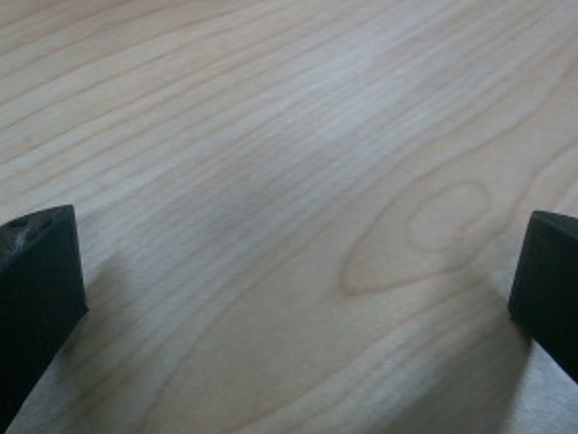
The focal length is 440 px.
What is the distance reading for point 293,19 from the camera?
137 millimetres

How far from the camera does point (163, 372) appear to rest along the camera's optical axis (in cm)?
9.4

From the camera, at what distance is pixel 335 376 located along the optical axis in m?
0.097

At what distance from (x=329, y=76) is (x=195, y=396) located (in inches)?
3.59

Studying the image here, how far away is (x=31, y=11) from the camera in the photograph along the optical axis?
0.128 m

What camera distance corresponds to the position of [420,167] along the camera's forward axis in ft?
0.391

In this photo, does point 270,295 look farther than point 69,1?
No

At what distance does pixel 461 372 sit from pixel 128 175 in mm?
92

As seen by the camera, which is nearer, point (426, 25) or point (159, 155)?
point (159, 155)

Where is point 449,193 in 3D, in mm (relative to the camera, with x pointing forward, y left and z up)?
(117, -41, 6)

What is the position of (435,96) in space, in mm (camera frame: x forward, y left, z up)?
(126, -41, 34)

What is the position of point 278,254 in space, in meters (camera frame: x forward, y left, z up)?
(0.107, 0.003, -0.009)

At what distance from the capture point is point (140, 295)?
10.0 centimetres

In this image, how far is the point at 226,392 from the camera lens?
9.4 cm

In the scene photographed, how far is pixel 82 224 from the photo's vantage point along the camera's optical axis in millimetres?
106

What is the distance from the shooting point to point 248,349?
0.098m

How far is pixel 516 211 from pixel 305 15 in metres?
0.084

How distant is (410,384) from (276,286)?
36 mm

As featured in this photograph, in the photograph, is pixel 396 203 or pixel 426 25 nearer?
pixel 396 203

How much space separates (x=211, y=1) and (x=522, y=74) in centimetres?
9.7

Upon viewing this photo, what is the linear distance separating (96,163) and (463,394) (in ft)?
0.340
